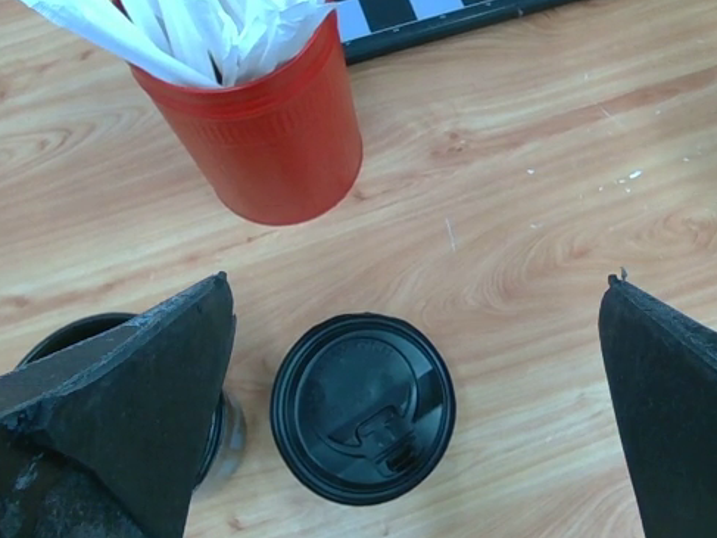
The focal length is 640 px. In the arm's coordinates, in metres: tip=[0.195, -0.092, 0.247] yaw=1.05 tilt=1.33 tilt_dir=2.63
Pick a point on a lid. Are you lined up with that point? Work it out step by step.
Lid: at (365, 409)
Spot straight below the gripper: (428, 411)
Gap right in the picture ≈ -0.031 m
Gap up in the picture ≈ 0.000 m
Picture right, in the arm's axes = (cos(yaw), sin(yaw)) = (cos(1.05), sin(1.05)) = (0.498, 0.867)
Picture up, in the arm's axes = (-sin(yaw), cos(yaw)) = (-0.867, 0.498)
Move = gap right × picture right + gap up × picture up = -0.031 × (0.498, 0.867) + 0.000 × (-0.867, 0.498) = (-0.015, -0.027) m
New position = tip + move = (0.195, -0.092) + (-0.015, -0.027) = (0.180, -0.119) m
Length of the move = √((-0.015)² + (-0.027)²) = 0.031 m
Lined up (within 0.02 m)? 0.031 ≥ 0.02, so no
